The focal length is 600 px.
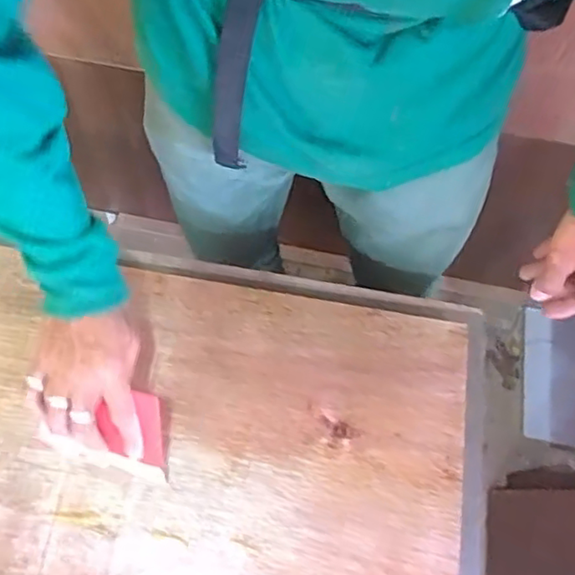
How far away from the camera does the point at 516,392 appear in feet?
4.531

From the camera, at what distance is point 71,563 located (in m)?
0.516

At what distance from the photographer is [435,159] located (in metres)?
0.522

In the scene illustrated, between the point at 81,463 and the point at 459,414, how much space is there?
14.31 inches

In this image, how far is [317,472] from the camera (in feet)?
1.864

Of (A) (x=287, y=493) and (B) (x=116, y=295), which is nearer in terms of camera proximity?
(B) (x=116, y=295)

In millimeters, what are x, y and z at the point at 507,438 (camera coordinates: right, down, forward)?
(477, 330, 1361)

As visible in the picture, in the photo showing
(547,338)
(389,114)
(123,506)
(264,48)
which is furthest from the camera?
(547,338)

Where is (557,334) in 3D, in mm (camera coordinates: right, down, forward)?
(581, 102, 1359)

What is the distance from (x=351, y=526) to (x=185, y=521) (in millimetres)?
151

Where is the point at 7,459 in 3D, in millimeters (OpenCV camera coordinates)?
(-260, 159, 539)

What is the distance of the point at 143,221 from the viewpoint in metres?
1.206

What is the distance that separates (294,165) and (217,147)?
0.069 metres

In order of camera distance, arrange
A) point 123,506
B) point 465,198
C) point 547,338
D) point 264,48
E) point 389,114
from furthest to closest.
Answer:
point 547,338
point 465,198
point 123,506
point 389,114
point 264,48

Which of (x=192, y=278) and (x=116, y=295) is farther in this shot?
(x=192, y=278)

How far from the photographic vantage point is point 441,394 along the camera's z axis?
0.602 metres

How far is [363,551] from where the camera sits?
551mm

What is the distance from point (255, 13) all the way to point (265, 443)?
0.373 metres

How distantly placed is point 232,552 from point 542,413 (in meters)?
0.993

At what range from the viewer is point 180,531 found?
53.4 centimetres

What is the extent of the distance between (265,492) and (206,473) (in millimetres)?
57

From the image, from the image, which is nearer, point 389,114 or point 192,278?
point 389,114

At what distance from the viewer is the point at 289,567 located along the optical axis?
53.9 centimetres
